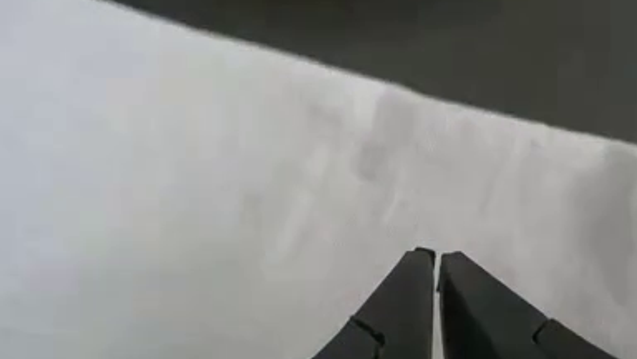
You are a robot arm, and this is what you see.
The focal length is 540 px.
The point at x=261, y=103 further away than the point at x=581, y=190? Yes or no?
yes

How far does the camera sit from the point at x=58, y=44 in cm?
19.8 centimeters

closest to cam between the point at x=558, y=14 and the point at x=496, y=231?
the point at x=496, y=231

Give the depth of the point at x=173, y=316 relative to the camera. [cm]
16.4 centimeters

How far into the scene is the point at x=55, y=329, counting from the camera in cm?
16.6 centimeters

